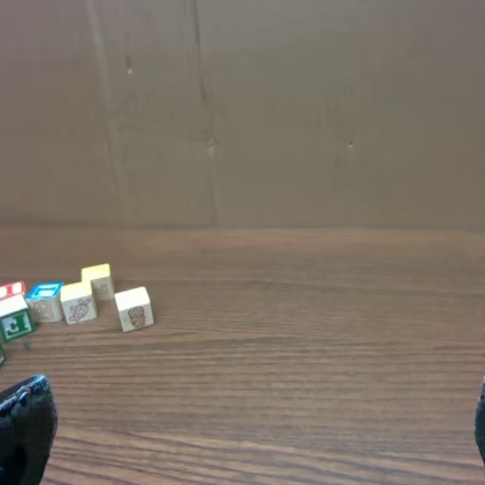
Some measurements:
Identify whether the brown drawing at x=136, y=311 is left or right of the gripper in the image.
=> Left
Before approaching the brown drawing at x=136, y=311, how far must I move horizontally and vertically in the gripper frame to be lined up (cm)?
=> 13 centimetres to the left; 17 centimetres down
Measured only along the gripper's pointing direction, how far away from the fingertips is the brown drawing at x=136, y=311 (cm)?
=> 29 centimetres
